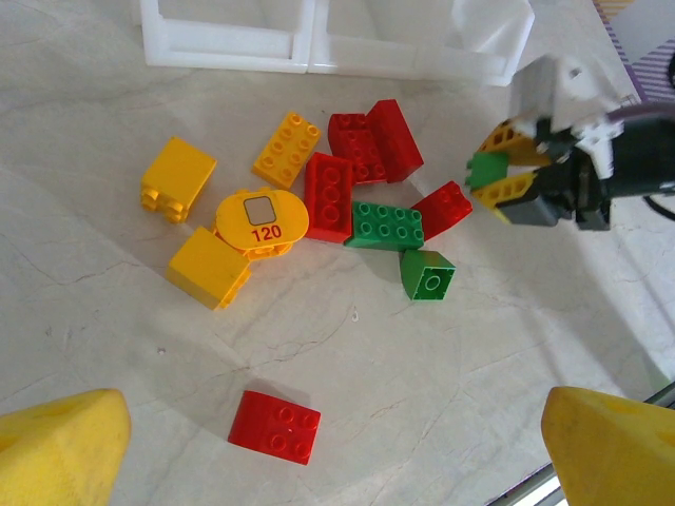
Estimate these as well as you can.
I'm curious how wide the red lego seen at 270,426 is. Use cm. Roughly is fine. Probably around 3 cm.
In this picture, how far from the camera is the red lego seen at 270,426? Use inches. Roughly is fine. About 10 in.
